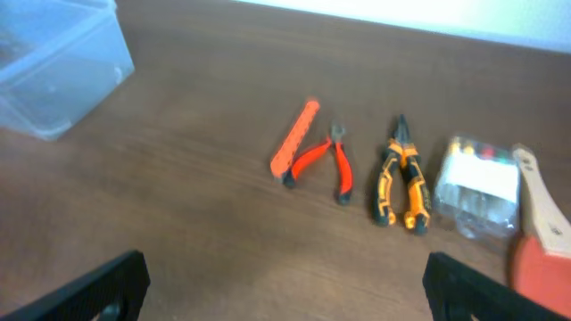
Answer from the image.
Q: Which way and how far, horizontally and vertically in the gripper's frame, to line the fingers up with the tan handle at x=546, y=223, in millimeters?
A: Right: 249 mm, down: 97 mm.
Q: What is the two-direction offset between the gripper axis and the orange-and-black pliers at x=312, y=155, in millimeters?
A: Right: 32 mm, down: 62 mm.
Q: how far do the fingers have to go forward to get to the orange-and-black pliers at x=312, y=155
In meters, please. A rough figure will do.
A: 0.23 m.
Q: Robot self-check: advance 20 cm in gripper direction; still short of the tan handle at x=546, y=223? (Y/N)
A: N.
